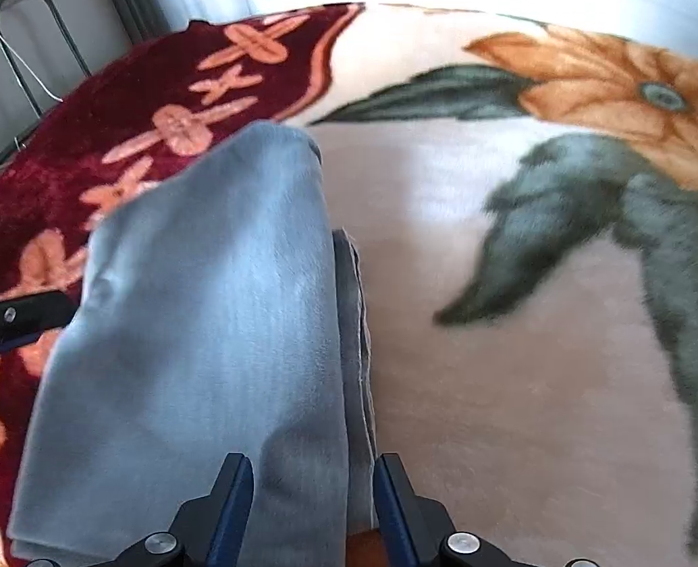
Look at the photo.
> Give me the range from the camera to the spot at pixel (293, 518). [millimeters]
109 millimetres
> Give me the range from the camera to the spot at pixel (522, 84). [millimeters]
409 millimetres
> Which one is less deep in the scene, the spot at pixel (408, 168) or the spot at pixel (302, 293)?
The spot at pixel (302, 293)
